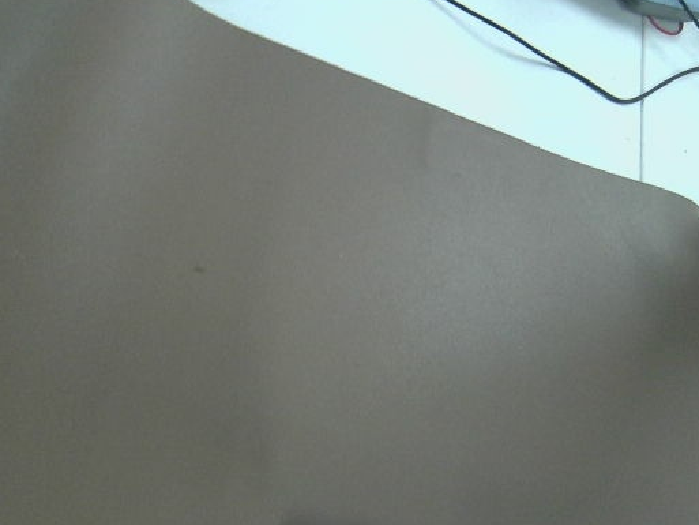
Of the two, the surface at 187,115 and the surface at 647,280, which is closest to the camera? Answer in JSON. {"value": "surface at 187,115"}
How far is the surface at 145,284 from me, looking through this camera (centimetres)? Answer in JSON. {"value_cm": 23}
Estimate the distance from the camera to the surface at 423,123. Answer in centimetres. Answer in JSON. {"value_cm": 30}
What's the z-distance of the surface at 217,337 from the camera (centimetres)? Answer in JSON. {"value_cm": 23}
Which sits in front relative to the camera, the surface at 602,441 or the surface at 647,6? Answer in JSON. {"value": "surface at 602,441"}
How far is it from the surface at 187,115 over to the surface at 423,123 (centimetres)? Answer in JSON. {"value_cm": 11}
